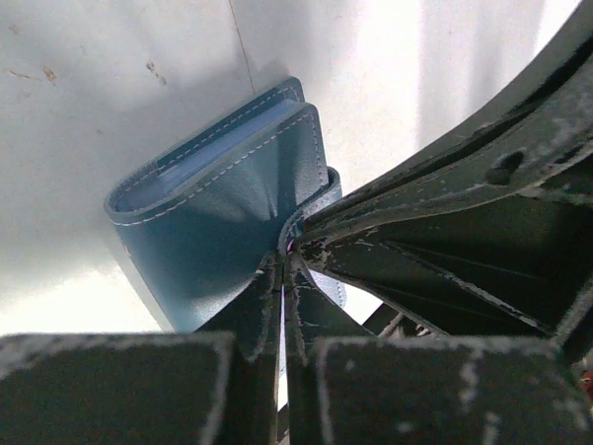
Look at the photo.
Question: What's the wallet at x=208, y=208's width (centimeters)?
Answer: 4.4 cm.

